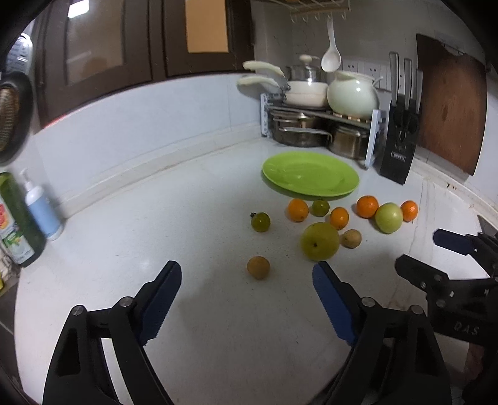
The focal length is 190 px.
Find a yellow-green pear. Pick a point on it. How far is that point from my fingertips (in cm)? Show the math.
Where the fingertips would meet: pixel (246, 261), depth ≈ 13.1 cm
Yellow-green pear: pixel (319, 240), depth ≈ 20.8 cm
Forward = object depth - fingertip depth = 20.8 - 13.1 = 7.7 cm
Right of the fingertips ≈ 8.4 cm
Down from the fingertips ≈ -0.1 cm
Straight-line distance = √(forward² + right² + down²) = √(7.7² + 8.4² + (-0.1)²) = 11.4 cm
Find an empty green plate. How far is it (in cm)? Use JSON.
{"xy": [310, 176], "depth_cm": 40.5}
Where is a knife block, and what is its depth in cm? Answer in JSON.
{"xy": [401, 146], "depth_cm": 34.1}
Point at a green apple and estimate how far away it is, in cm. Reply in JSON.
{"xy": [388, 217], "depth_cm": 23.7}
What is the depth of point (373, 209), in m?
0.270
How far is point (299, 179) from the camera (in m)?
0.397
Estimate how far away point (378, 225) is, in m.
0.257
